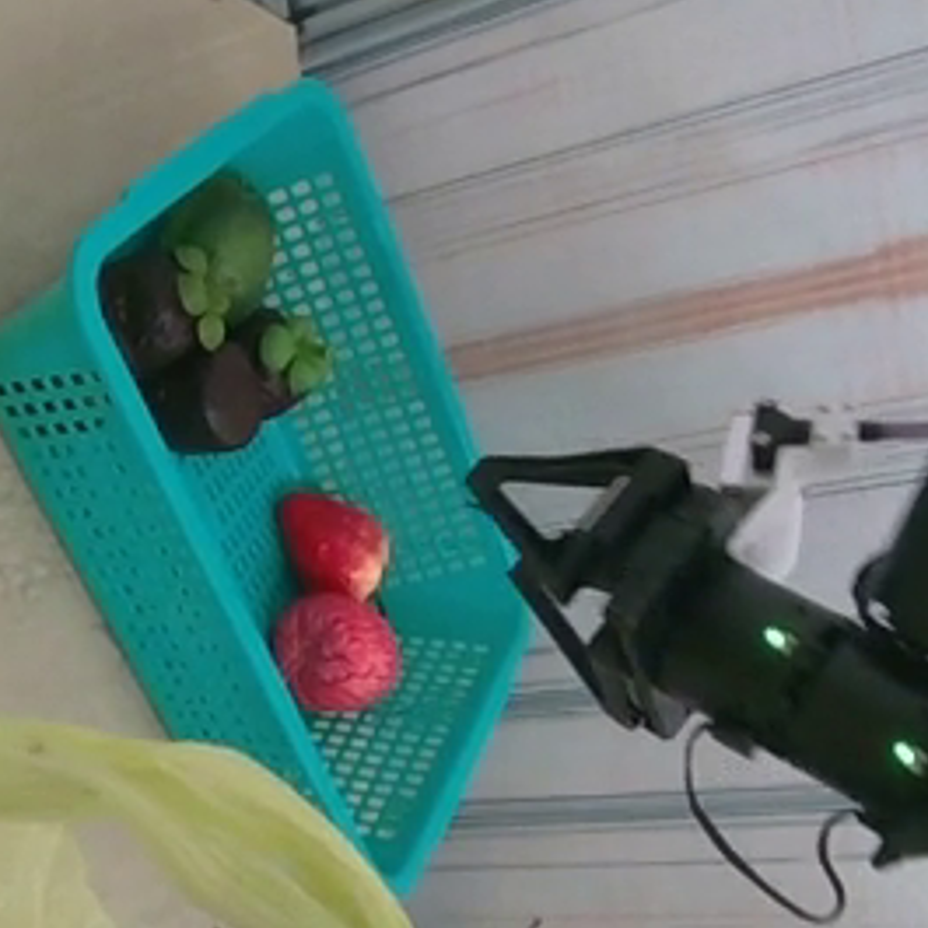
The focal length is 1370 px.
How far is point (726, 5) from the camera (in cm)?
81.4
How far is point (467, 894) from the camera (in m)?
0.91
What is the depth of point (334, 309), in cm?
76.1
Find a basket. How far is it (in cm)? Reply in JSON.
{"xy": [173, 537], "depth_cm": 58.7}
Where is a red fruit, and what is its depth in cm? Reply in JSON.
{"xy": [334, 649], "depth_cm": 74.2}
